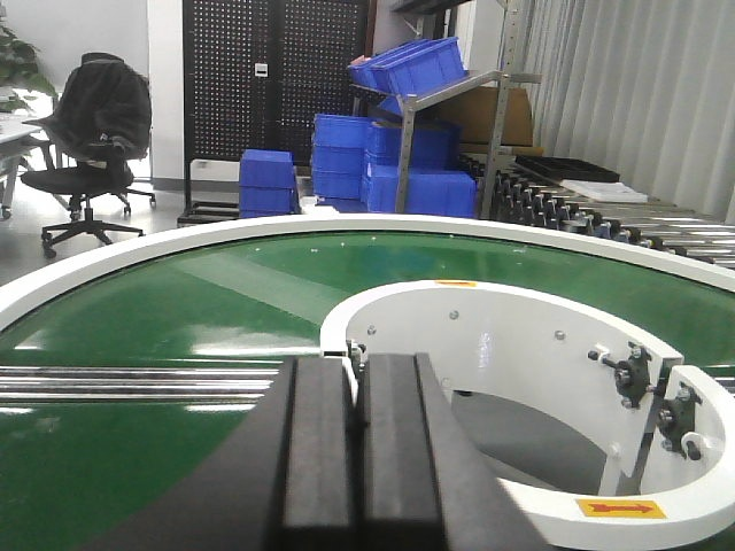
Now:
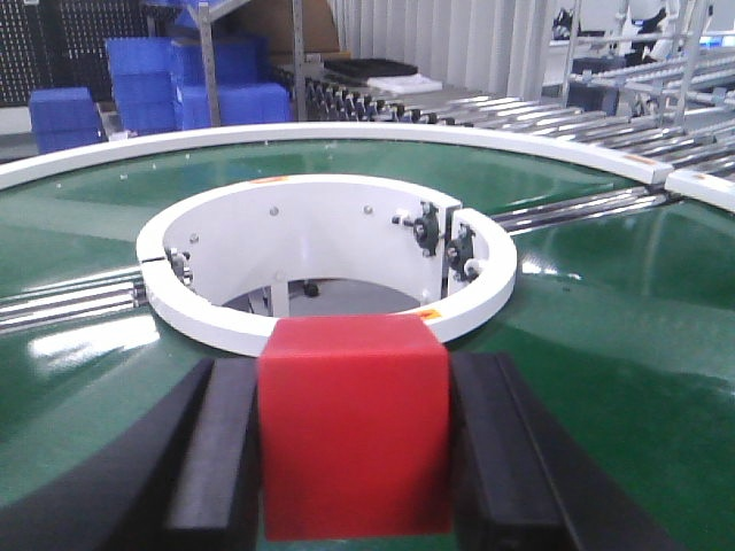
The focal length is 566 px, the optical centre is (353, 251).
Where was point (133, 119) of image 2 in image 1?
[324, 187]
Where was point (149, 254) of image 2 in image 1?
[333, 346]
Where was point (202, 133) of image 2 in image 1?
[391, 217]
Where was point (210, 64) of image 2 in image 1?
[407, 149]
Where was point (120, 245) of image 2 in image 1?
[302, 324]
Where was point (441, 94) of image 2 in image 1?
[645, 208]
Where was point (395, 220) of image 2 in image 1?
[593, 356]
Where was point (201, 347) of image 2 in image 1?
hidden
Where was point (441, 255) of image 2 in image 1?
[647, 410]
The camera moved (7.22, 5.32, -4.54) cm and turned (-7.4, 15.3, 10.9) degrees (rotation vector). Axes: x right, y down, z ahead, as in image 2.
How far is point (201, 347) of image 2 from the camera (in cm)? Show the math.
In image 1: hidden, so can't triangulate
Estimated depth ≈ 70.4 cm
